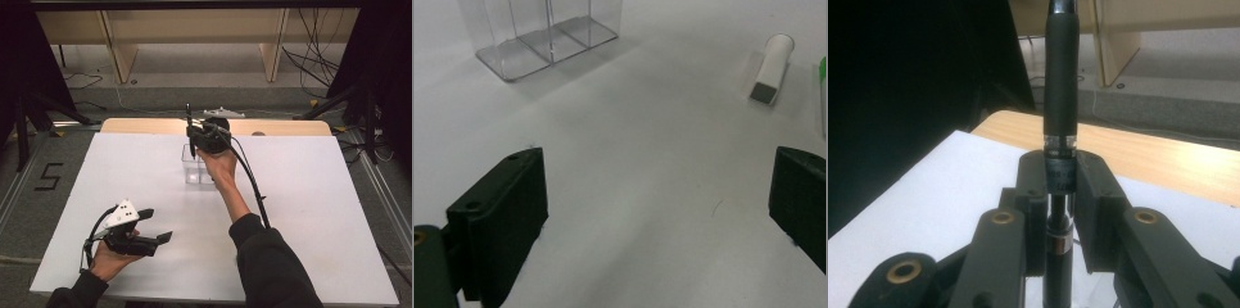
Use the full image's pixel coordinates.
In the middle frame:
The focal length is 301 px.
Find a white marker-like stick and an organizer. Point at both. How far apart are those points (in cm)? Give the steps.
White marker-like stick: pixel (772, 68), depth ≈ 25.8 cm
Organizer: pixel (543, 24), depth ≈ 22.8 cm
Offset across the image ≈ 19.0 cm
Depth offset = 25.8 − 22.8 = 3.0 cm
Straight-line distance = √(offset across the image² + depth offset²) = √(19.0² + 3.0²) = 19.2 cm
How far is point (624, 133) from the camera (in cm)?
21.6
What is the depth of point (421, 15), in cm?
29.5
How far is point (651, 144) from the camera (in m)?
0.212
